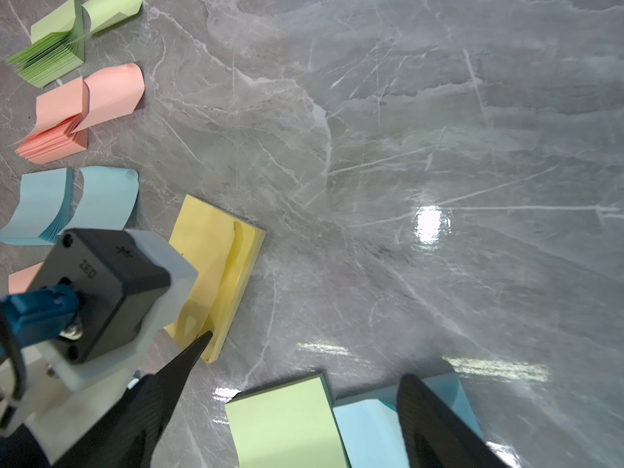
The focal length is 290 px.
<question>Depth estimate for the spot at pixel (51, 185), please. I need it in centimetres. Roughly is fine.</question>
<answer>Approx. 28 centimetres</answer>
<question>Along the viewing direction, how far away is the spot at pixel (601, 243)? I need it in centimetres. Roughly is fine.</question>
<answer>Approx. 18 centimetres</answer>
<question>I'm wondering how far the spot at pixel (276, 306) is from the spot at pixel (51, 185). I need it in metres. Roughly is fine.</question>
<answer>Approx. 0.28 metres</answer>
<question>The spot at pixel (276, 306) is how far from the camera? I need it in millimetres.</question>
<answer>Approx. 218 millimetres</answer>
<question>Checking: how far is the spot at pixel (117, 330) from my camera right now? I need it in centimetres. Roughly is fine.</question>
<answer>Approx. 10 centimetres</answer>
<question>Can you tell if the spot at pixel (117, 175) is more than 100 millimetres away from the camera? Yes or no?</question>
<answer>Yes</answer>
